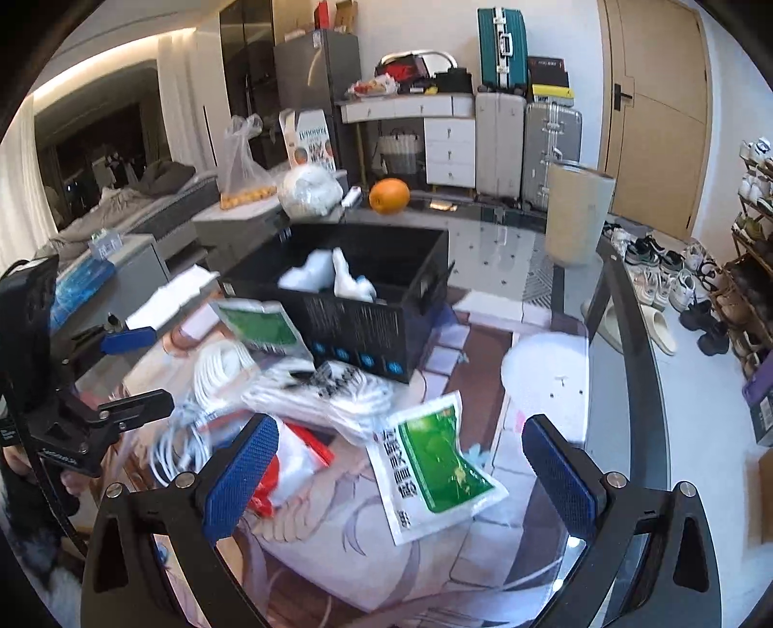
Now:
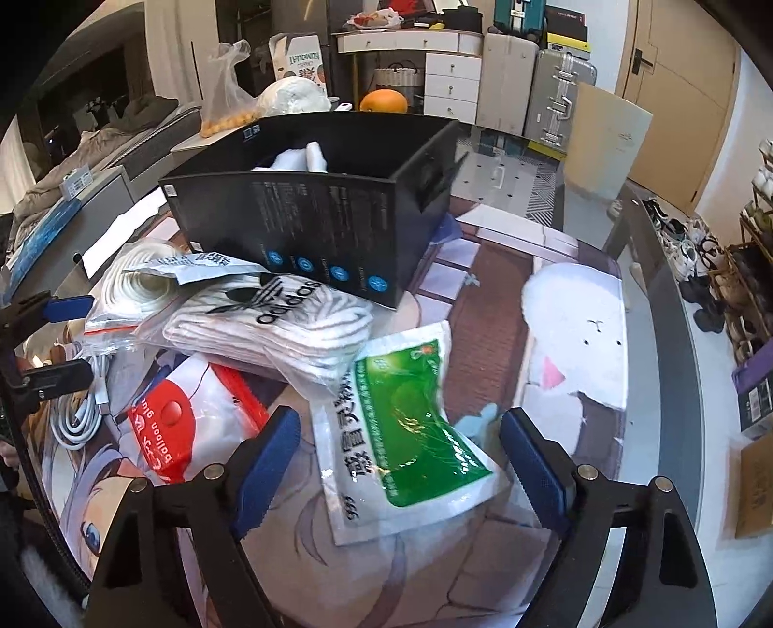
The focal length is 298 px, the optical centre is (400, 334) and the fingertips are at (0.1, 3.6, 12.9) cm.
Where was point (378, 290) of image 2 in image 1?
[395, 372]
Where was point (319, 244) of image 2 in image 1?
[353, 342]
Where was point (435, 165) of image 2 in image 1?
[432, 275]
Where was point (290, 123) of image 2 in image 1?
[316, 228]
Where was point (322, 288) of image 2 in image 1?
[358, 372]
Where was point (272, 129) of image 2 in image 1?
[302, 233]
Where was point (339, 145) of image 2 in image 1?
[358, 248]
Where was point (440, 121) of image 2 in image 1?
[435, 233]
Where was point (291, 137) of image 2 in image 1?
[317, 239]
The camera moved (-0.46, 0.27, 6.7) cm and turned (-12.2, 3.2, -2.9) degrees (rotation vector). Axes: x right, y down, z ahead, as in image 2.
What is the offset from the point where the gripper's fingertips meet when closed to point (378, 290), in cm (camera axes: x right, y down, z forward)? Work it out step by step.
Match in image 1: (395, 372)
Lens distortion: small
Corrected for the turn = (395, 372) rotated by (12.2, -3.2, 2.9) degrees = (378, 308)
Shift in y = 308 - 290 = 18 px
Pixels from centre = 308 - 334 = -26 px
Depth = (focal length * move down - pixels from centre * move ahead) / shift = (298 * 0.27 - (-26) * 6.7) / 18 = (80.46 - (-174.2)) / 18 = 254.66 / 18 = 14.1 cm
Right of the camera = (x - centre x) * depth / focal length = (378 - 400) * 14.1 / 298 = -1.0 cm
Down from the camera = (y - centre y) * depth / focal length = (290 - 334) * 14.1 / 298 = -2.1 cm
Offset = (right, down, depth) - fingertips = (-1.0, -2.1, 14.1) - (0.1, 3.6, 12.9) = (-1.1, -5.7, 1.2) cm
If I closed now, would that point be between the fingertips? no
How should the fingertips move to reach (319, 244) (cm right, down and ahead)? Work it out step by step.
Match in image 1: (353, 342)
Lens distortion: too large to triangulate
Depth by eye ≈ 13.4 cm
Right of the camera ≈ -3.9 cm
Down from the camera ≈ -4.3 cm
Offset = (right, down, depth) - fingertips = (-3.9, -4.3, 13.4) - (0.1, 3.6, 12.9) = (-4.0, -7.9, 0.5) cm
If I closed now, would that point be between the fingertips? no
